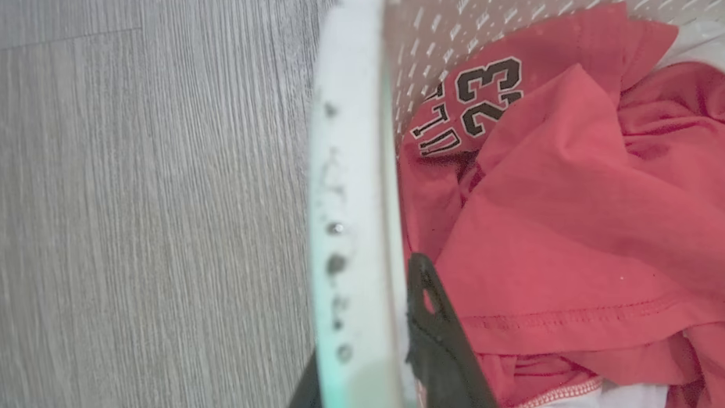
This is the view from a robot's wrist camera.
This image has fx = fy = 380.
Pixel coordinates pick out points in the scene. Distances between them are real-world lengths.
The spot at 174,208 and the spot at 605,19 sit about 249 mm from each other.
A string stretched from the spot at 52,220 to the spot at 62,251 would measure 20 mm.
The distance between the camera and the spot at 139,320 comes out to 235 mm.
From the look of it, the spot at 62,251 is 241 mm from the camera.
